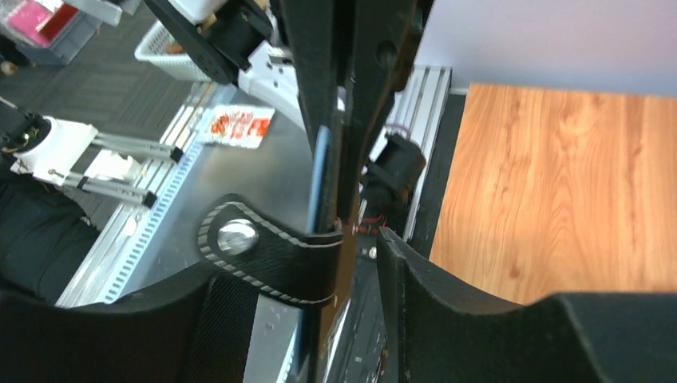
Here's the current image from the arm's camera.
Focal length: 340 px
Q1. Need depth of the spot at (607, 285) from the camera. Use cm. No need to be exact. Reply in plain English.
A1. The distance from the camera to the spot at (607, 285) is 43 centimeters.

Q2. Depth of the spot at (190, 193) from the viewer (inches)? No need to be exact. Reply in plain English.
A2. The z-distance from the camera to the spot at (190, 193) is 27 inches.

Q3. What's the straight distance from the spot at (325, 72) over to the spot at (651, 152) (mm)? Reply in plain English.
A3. The spot at (325, 72) and the spot at (651, 152) are 597 millimeters apart.

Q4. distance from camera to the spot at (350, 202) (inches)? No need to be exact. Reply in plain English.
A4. Measured from the camera, the spot at (350, 202) is 6 inches away.

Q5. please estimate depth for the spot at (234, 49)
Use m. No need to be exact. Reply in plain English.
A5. The spot at (234, 49) appears at a camera distance of 0.39 meters.

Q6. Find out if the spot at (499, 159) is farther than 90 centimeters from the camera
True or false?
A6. false

